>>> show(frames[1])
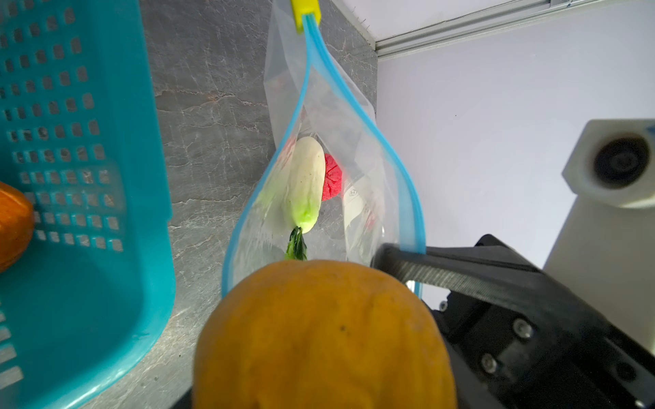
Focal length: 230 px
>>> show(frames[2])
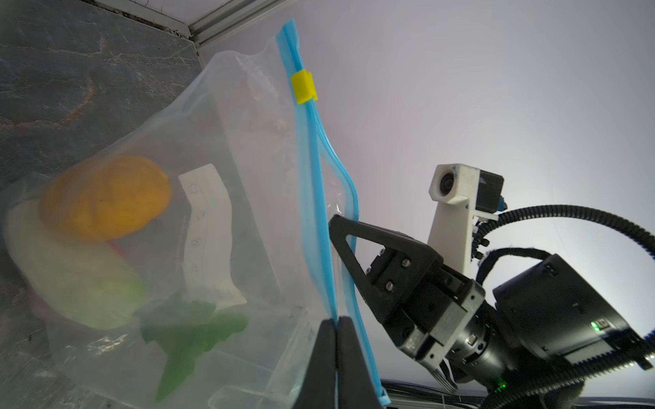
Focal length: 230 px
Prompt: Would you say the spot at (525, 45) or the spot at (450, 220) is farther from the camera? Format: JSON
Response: {"result": "spot at (525, 45)"}

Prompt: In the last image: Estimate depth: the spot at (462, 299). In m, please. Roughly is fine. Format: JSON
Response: {"result_m": 0.15}

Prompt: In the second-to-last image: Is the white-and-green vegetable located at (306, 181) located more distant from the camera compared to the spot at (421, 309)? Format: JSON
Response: {"result": true}

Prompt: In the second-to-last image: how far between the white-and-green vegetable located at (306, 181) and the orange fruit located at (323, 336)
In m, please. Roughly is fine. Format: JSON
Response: {"result_m": 0.24}

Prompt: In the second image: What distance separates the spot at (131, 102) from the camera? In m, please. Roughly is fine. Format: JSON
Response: {"result_m": 0.35}

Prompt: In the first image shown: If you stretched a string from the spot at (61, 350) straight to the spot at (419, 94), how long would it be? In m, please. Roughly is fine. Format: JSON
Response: {"result_m": 0.70}

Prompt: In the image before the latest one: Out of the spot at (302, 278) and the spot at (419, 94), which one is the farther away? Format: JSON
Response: {"result": "spot at (419, 94)"}

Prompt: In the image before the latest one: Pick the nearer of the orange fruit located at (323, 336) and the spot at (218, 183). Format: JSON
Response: {"result": "orange fruit located at (323, 336)"}

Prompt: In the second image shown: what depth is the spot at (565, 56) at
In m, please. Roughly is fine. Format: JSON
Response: {"result_m": 0.39}

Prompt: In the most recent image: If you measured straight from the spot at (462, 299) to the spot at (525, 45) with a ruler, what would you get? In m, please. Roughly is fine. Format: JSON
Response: {"result_m": 0.47}

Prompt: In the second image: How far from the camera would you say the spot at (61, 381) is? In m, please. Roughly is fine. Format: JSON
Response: {"result_m": 0.24}

